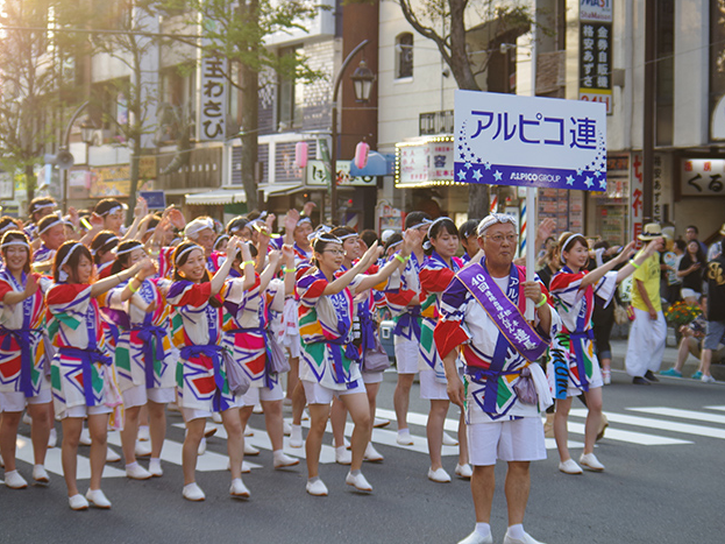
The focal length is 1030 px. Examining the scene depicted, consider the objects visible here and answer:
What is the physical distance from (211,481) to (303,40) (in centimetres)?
2989

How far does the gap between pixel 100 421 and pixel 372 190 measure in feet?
91.4

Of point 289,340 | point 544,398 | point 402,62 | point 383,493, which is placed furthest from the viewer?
point 402,62

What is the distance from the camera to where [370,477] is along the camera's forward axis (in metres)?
8.30

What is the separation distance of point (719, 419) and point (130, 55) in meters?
43.7

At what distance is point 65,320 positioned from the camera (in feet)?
23.6

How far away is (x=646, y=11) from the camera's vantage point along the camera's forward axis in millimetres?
23369

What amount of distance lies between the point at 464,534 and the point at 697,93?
18.1 metres

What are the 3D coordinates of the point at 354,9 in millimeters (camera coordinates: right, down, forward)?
(-270, -8703, 34164)

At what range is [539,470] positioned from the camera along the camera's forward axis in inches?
336

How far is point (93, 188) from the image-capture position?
52.8 meters

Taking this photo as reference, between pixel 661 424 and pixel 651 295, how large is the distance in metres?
3.61

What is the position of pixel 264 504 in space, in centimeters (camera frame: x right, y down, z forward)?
(-70, 167, 736)

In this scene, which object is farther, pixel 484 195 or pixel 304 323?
pixel 484 195

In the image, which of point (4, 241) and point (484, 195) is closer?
point (4, 241)

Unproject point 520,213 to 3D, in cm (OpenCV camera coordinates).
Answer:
(377, -139, 2442)

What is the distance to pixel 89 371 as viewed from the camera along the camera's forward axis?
23.6ft

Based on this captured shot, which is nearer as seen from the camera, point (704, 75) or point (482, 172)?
point (482, 172)

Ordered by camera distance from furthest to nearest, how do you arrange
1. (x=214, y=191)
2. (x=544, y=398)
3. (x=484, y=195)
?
(x=214, y=191)
(x=484, y=195)
(x=544, y=398)

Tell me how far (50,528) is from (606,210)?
67.9ft

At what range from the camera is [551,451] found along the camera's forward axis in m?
9.36

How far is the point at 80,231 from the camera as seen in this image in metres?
14.5

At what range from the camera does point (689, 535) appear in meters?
6.49
